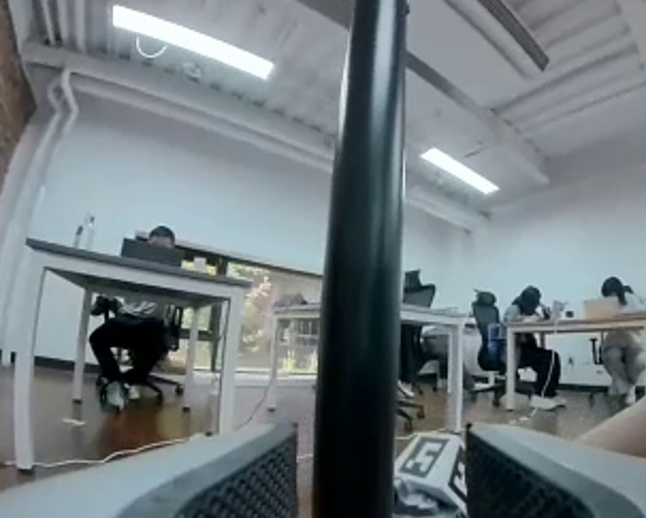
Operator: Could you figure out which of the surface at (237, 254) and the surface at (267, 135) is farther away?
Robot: The surface at (237, 254).
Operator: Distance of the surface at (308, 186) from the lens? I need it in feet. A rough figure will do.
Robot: 13 feet.
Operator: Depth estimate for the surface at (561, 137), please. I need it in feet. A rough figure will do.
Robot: 10 feet.
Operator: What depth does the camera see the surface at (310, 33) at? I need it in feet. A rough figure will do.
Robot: 8 feet.
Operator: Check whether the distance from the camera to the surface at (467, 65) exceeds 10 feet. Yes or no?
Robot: No.
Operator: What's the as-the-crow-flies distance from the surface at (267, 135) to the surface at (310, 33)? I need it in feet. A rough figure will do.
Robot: 3 feet.
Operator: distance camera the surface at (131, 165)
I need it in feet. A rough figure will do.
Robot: 10 feet.
